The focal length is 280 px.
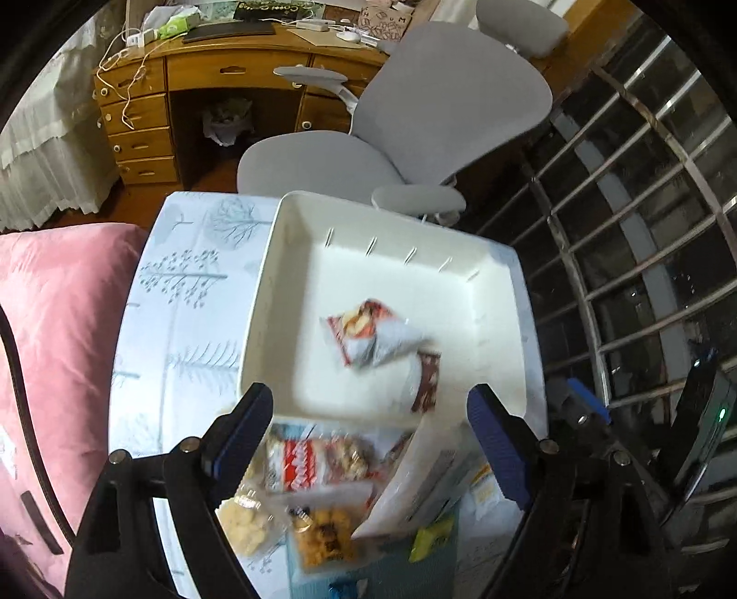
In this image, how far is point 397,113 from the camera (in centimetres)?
62.3

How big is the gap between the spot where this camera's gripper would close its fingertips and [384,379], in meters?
0.223

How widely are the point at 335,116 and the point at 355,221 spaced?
744 mm

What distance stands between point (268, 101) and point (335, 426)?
144.8 centimetres

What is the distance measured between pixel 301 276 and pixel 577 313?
56.4 cm

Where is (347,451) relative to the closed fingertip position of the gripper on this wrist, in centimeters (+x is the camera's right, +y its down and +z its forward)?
(-2.0, 11.2, 14.5)

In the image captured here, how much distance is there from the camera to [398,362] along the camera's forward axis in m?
0.362

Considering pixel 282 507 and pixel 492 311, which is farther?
pixel 492 311

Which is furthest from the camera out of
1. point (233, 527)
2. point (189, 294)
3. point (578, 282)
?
point (578, 282)

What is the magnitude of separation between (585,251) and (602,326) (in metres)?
0.169

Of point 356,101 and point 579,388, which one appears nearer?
point 579,388

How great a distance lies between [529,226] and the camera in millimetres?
639

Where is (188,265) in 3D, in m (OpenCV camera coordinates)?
(-0.237, -0.063, 0.322)

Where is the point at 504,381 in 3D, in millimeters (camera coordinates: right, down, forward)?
(181, 92, 337)

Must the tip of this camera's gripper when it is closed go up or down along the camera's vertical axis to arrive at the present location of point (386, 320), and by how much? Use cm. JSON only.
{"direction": "up", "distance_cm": 2.6}

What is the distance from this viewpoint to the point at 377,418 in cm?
32.6

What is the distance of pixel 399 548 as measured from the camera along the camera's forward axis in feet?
0.882

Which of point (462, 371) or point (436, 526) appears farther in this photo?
point (462, 371)

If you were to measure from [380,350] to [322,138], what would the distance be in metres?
0.750

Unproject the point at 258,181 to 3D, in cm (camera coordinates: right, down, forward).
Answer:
(-27.7, -33.2, 63.5)

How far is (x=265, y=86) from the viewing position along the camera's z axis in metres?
0.661

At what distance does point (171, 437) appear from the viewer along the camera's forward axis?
0.796ft

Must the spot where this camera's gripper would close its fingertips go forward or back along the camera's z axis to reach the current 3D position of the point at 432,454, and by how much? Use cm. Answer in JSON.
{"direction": "forward", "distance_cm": 10.1}

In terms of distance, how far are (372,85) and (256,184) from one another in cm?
45.4

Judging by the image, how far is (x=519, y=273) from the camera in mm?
517

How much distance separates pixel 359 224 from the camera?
354 millimetres

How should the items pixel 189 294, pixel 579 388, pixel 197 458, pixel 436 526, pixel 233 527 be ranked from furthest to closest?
pixel 189 294
pixel 436 526
pixel 233 527
pixel 579 388
pixel 197 458
